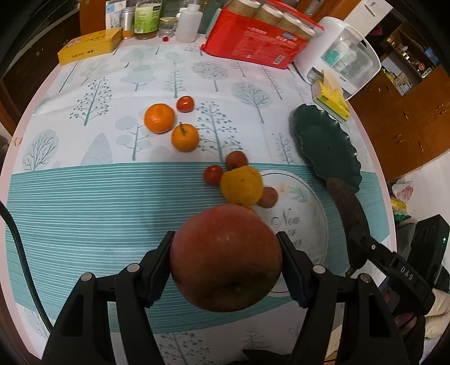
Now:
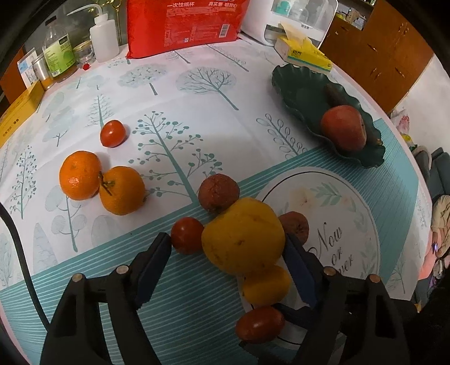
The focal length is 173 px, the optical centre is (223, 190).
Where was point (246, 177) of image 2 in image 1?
[253, 162]
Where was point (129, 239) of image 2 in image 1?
[176, 165]
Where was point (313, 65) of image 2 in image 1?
[334, 112]
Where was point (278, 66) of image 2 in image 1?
[304, 104]
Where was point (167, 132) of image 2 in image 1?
[218, 119]
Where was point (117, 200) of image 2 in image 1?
[185, 141]
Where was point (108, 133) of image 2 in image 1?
[183, 102]
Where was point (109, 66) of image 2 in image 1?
[185, 50]
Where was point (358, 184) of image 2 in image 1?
[324, 201]
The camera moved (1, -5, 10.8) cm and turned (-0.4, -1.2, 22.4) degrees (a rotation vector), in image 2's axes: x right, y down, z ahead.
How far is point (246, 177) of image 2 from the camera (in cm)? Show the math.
In image 1: (253, 162)
Lens distortion: small
With the camera's turn undone = (253, 162) rotated by (0.4, 1.2, -22.4) degrees = (243, 151)
Parallax in y = 151 - 177 = -26 px
Pixels from centre = 151 - 190 = -39 px
Depth = (focal length × move down - pixels from centre × move ahead) / parallax = (173 × (-5) - (-39) × 10.8) / (-26) = (-865 - (-421.2)) / (-26) = -443.8 / (-26) = 17.1 cm
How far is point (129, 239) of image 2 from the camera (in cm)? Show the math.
In image 1: (176, 165)
Lens distortion: too large to triangulate
Estimated depth ≈ 12.6 cm
